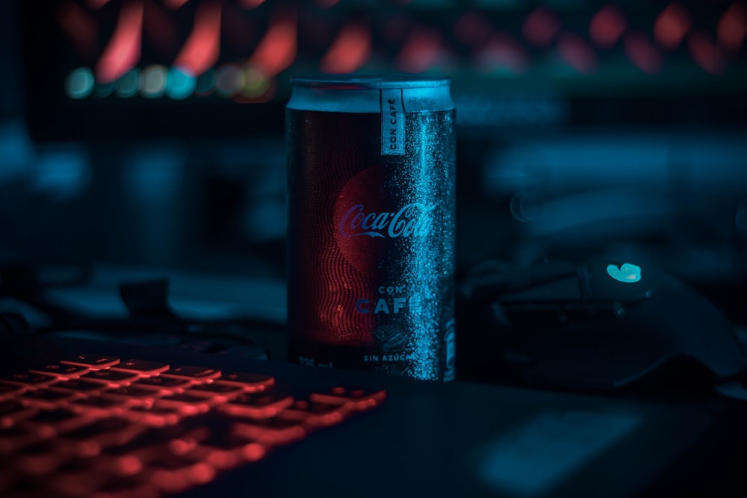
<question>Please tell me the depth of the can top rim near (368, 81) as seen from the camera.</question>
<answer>Approx. 432 millimeters.</answer>
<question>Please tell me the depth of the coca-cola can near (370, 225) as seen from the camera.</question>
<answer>Approx. 432 millimeters.</answer>
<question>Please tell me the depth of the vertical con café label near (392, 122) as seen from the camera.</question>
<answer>Approx. 429 millimeters.</answer>
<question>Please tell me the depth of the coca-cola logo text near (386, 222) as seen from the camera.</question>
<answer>Approx. 433 millimeters.</answer>
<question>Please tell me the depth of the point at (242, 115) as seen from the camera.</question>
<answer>Approx. 643 millimeters.</answer>
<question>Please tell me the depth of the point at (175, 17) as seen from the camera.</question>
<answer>Approx. 623 millimeters.</answer>
